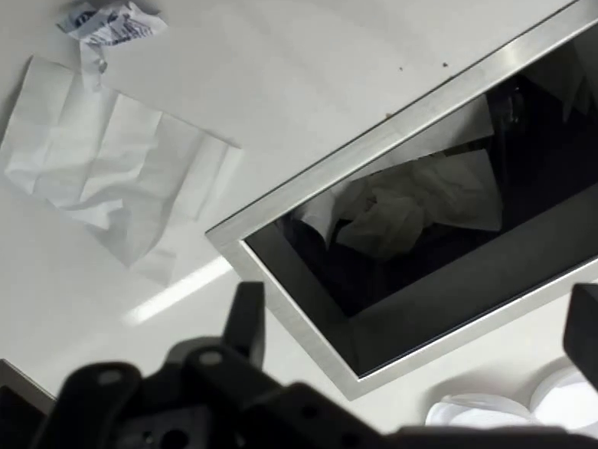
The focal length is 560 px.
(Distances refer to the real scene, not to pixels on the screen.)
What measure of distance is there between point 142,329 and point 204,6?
0.750 feet

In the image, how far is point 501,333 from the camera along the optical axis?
17.25 inches

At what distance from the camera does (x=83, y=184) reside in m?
0.342

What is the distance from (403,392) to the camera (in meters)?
0.465

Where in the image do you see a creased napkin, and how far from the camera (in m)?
(122, 166), 0.343 m

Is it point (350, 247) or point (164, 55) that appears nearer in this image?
point (164, 55)

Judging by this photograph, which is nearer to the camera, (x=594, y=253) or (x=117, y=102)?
(x=117, y=102)

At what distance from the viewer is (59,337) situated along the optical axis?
410 mm

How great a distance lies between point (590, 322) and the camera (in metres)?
0.144

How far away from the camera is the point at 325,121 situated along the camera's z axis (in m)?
0.337

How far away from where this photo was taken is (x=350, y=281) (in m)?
0.573

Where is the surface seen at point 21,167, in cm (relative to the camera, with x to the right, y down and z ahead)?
(-16.1, -3.3, 33.0)

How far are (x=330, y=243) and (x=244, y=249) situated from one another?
24.1 centimetres

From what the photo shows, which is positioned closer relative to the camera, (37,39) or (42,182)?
(37,39)

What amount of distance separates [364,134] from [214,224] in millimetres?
112

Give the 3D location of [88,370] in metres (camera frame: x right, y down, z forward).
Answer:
(-0.040, 0.028, 0.108)

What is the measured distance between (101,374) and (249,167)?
0.826ft

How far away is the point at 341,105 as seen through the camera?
33.2 centimetres
